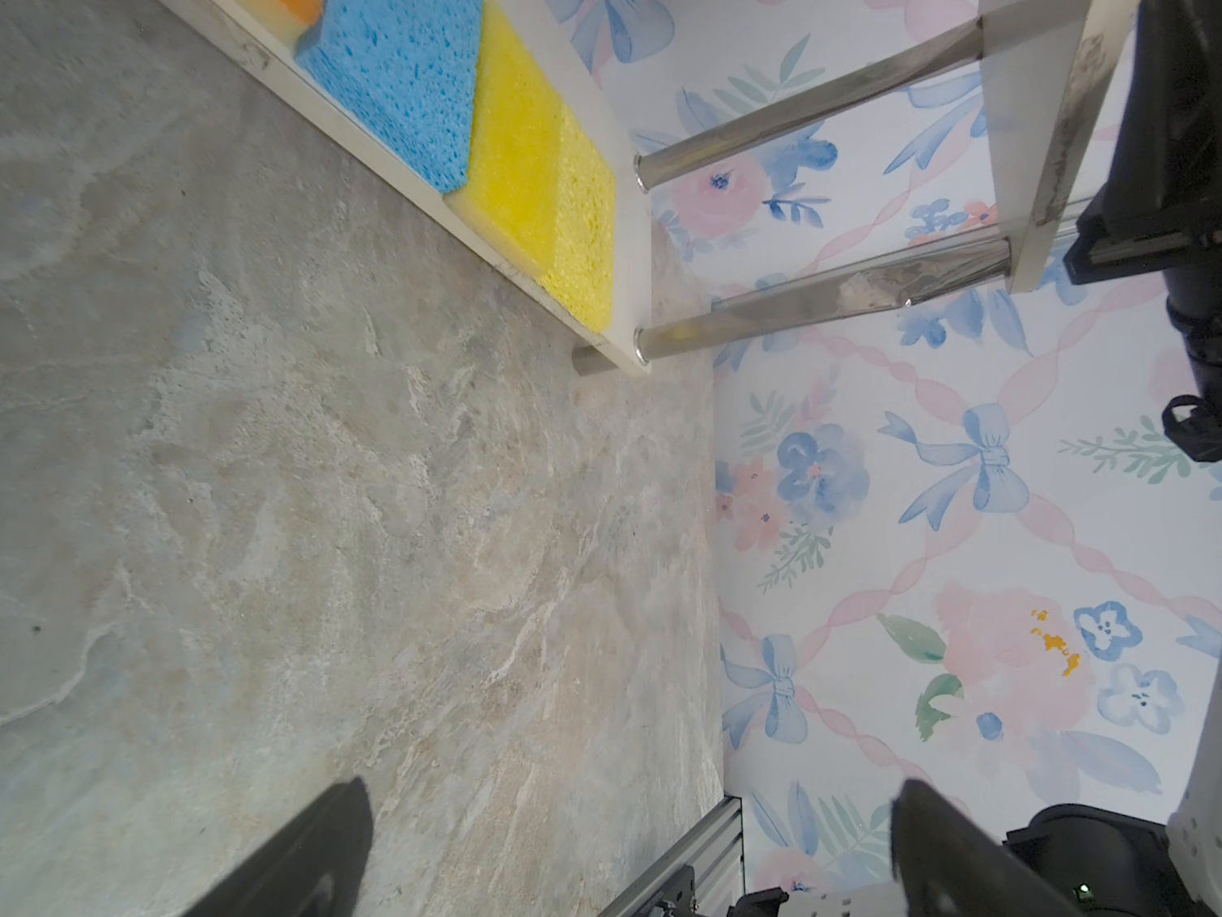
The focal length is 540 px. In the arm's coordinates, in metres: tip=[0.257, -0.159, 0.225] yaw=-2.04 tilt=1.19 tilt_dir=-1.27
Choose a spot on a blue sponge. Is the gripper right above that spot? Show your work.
Blue sponge: pixel (391, 55)
Spot straight below the gripper: (89, 728)
Offset right in the picture ≈ 0.025 m
Offset up in the picture ≈ 0.258 m
Picture right, in the arm's axes = (cos(yaw), sin(yaw)) = (cos(-2.04), sin(-2.04)) = (-0.452, -0.892)
Picture up, in the arm's axes = (-sin(yaw), cos(yaw)) = (0.892, -0.452)
Move = offset right × picture right + offset up × picture up = 0.025 × (-0.452, -0.892) + 0.258 × (0.892, -0.452) = (0.219, -0.139) m
New position = tip + move = (0.257, -0.159) + (0.219, -0.139) = (0.476, -0.298) m
Distance to move = √(0.219² + (-0.139)²) = 0.259 m
Lined up (within 0.02 m)? 0.259 ≥ 0.02, so no
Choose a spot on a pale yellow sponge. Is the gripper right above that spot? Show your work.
Pale yellow sponge: pixel (579, 281)
Spot straight below the gripper: (89, 728)
Offset right in the picture ≈ 0.174 m
Offset up in the picture ≈ 0.244 m
Picture right, in the arm's axes = (cos(yaw), sin(yaw)) = (cos(-2.04), sin(-2.04)) = (-0.452, -0.892)
Picture up, in the arm's axes = (-sin(yaw), cos(yaw)) = (0.892, -0.452)
Move = offset right × picture right + offset up × picture up = 0.174 × (-0.452, -0.892) + 0.244 × (0.892, -0.452) = (0.139, -0.265) m
New position = tip + move = (0.257, -0.159) + (0.139, -0.265) = (0.396, -0.424) m
Distance to move = √(0.139² + (-0.265)²) = 0.299 m
Lined up (within 0.02 m)? 0.299 ≥ 0.02, so no
